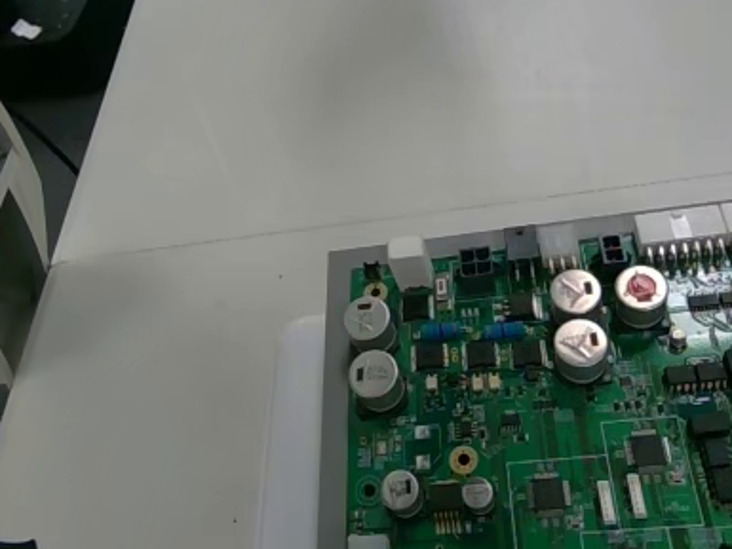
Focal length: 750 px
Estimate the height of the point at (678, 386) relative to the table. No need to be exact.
Its height is 6 inches.

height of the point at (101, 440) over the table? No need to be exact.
Its height is 0 inches.

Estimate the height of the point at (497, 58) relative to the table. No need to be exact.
Its height is 0 inches.

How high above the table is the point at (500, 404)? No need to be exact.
It's 5 inches up.

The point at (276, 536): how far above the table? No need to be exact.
Its height is 4 inches.

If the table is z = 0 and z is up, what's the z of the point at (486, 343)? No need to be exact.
It's 6 inches up.

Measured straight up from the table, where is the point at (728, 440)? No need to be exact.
It's 6 inches up.

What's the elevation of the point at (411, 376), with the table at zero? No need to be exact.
Its height is 6 inches.

